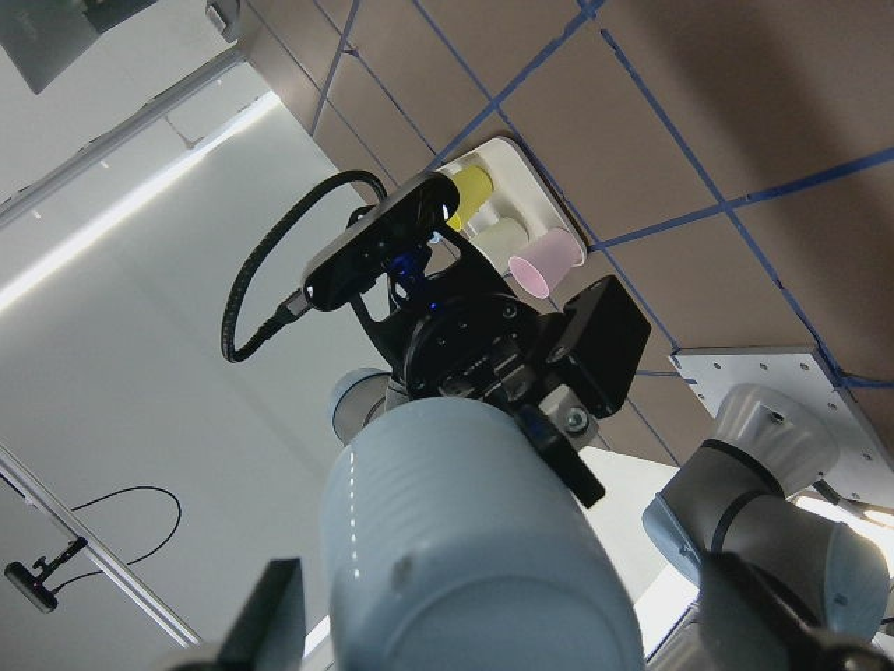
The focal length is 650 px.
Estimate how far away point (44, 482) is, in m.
1.241
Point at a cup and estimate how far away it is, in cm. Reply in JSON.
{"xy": [545, 262], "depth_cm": 90.5}
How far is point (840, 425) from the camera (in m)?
0.764
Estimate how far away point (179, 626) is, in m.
1.320
